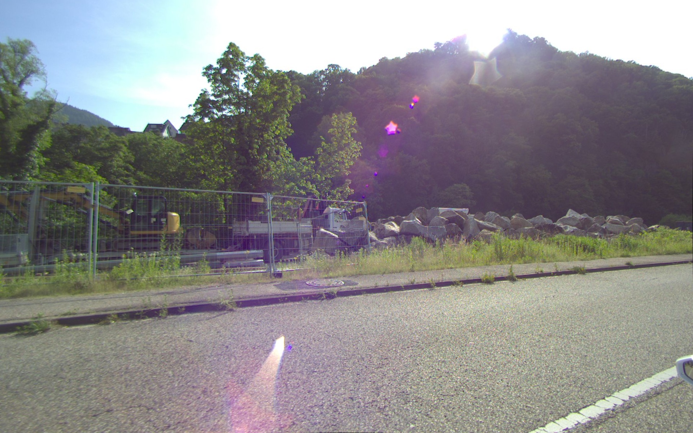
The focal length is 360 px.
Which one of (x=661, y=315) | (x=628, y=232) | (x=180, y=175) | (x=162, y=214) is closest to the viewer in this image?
(x=661, y=315)

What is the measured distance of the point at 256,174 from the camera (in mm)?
26329

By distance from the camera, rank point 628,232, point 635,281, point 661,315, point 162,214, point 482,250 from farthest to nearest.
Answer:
point 628,232, point 162,214, point 482,250, point 635,281, point 661,315

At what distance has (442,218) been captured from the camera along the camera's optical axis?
53.5ft

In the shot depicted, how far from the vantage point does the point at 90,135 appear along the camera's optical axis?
54615 millimetres

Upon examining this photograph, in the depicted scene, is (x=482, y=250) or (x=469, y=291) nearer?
(x=469, y=291)

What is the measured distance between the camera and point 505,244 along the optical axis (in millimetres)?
13225

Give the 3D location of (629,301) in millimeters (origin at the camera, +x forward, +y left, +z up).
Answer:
(6649, -5241, -1483)

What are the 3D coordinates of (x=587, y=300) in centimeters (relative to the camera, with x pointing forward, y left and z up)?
(666, -446, -146)

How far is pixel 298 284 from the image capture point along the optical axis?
7.07 metres

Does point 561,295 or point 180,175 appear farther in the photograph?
point 180,175

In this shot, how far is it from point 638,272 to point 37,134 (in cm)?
2849

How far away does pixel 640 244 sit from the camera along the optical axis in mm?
16588

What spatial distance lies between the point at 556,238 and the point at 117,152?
57.7m

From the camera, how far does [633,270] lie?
10.8 meters

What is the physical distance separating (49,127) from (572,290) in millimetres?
25750

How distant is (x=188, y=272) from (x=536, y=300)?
714cm

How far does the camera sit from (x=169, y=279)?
7.15 meters

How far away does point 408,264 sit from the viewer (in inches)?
377

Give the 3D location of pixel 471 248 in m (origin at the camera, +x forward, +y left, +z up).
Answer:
(12.67, -4.37, -1.01)

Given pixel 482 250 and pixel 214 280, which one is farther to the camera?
pixel 482 250

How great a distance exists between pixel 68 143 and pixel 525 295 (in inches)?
2565

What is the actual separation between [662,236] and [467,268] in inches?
629
